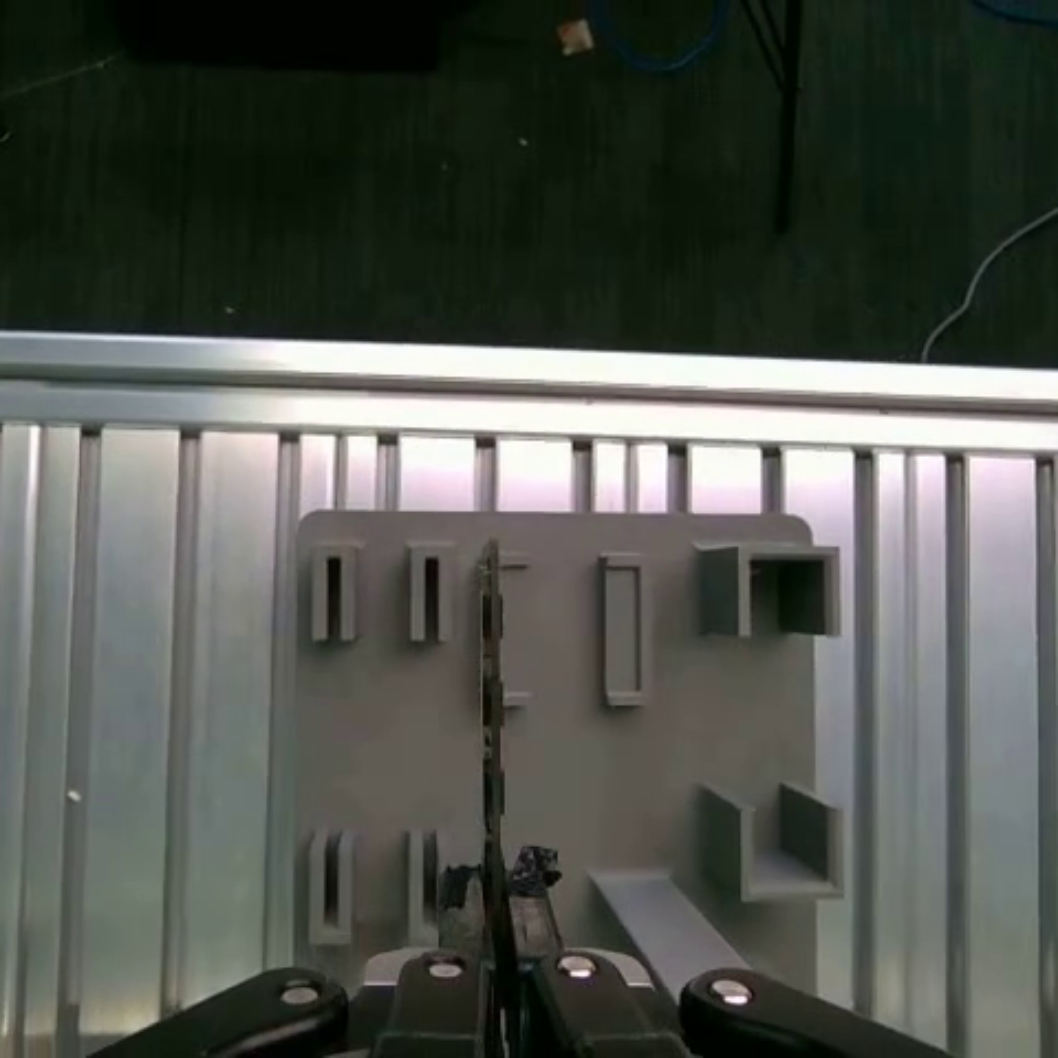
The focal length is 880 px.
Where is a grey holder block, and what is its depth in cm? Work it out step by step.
Position in the image: (799, 865)
Opposite edges: (701, 847), (844, 839)
Size in the image = sqrt((844 - 701)^2 + (847 - 839)^2) = 143 px
Real size: about 5.2 cm
Depth = focal length * real size / size in the image = 880 * 5.2 / 143 = 32.0 cm
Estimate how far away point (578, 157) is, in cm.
119.6
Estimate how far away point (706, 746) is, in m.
0.35
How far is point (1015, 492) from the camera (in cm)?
36.6
